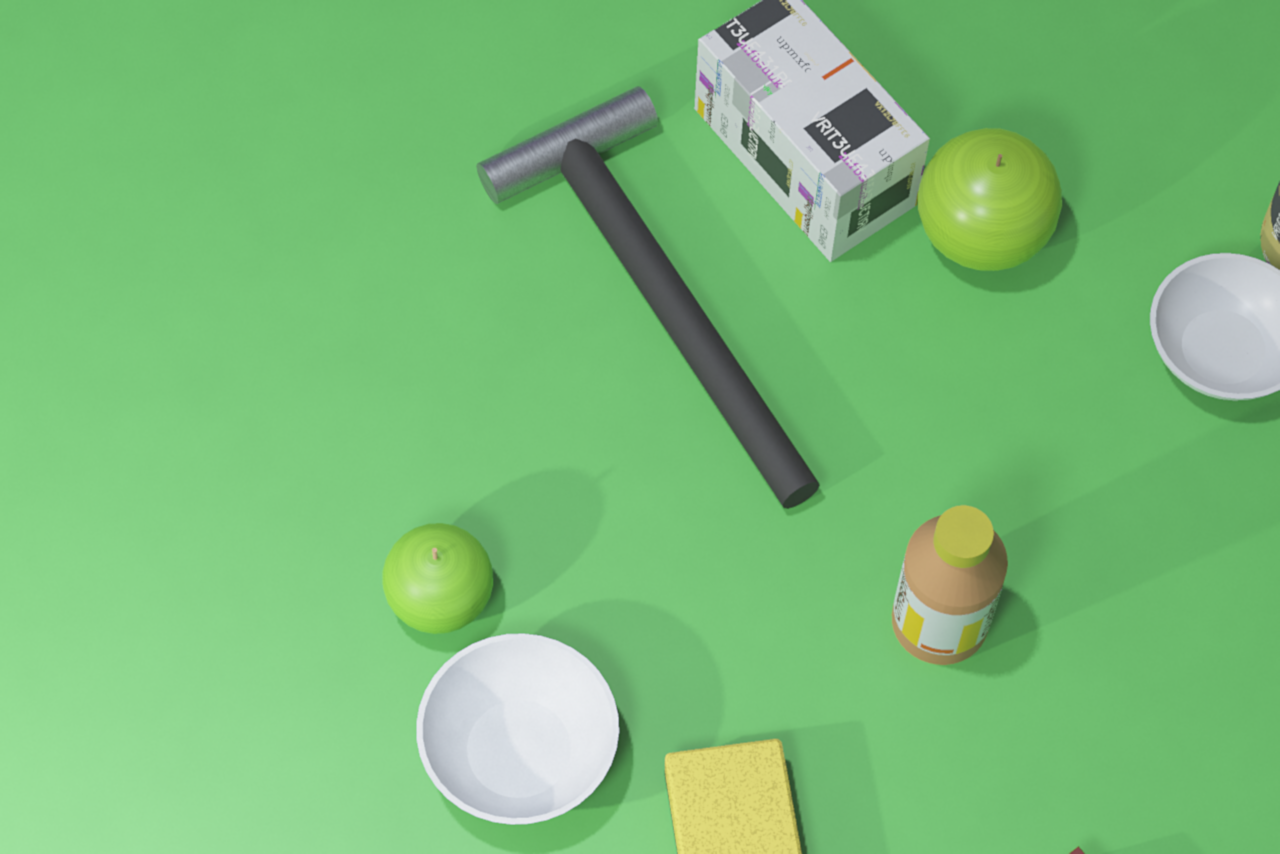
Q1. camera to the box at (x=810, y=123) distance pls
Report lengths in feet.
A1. 5.6

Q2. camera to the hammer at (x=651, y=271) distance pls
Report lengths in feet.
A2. 5.6

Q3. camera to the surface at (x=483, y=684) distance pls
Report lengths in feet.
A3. 5.3

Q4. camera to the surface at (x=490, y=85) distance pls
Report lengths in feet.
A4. 5.9

